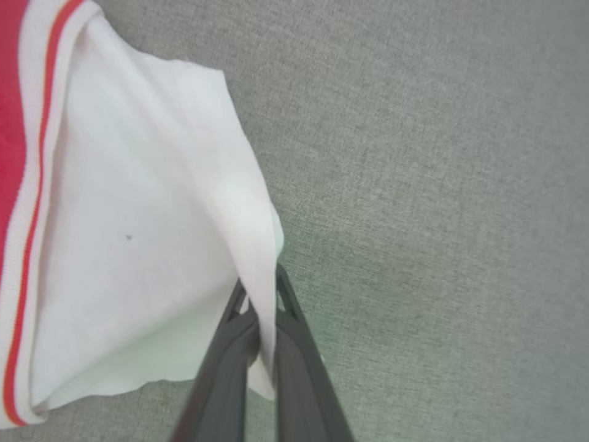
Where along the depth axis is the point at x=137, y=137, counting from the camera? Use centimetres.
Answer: 10.1 centimetres
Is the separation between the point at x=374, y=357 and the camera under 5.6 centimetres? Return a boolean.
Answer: false
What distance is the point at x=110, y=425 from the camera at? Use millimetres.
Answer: 107 millimetres
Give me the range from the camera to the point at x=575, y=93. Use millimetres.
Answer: 211 millimetres
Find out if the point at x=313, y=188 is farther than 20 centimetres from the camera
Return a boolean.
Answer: false
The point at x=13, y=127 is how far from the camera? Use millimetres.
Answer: 94 millimetres
